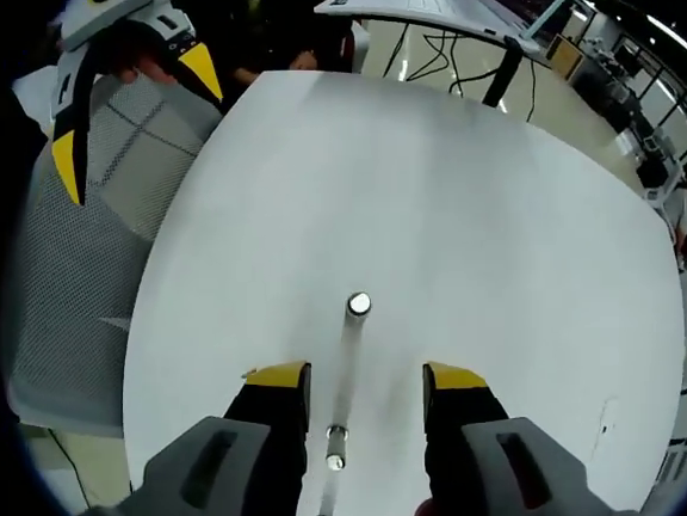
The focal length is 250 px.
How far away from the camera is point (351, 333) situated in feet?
0.632

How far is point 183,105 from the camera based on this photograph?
0.236m

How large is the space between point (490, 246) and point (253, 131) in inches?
11.86

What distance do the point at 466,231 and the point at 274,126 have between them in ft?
0.830

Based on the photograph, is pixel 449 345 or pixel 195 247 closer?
pixel 449 345

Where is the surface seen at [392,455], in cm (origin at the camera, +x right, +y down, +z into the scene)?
(3.6, 15.9, 15.5)

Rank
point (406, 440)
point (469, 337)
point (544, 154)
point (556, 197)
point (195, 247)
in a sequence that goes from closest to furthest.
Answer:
point (406, 440)
point (469, 337)
point (195, 247)
point (556, 197)
point (544, 154)

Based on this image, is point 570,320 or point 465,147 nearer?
point 570,320

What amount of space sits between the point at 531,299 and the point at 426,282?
0.120 meters

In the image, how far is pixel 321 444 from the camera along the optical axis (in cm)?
15.9

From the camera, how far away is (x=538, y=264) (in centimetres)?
21.5

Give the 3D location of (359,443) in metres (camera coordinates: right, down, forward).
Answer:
(0.010, 0.146, 0.160)

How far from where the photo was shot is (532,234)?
0.227 meters

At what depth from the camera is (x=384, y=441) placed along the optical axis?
16.0 cm

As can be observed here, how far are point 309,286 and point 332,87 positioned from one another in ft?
0.942

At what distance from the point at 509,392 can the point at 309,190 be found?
27.2 centimetres

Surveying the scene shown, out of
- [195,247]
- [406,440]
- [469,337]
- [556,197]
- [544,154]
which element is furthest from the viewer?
[544,154]

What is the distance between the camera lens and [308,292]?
0.204 metres

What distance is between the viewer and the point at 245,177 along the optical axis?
0.807 feet

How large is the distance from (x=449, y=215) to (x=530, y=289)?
11.7 cm

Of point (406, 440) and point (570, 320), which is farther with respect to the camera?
point (570, 320)

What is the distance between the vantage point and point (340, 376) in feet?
0.592

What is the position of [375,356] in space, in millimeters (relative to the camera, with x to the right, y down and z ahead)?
(24, 77, 186)
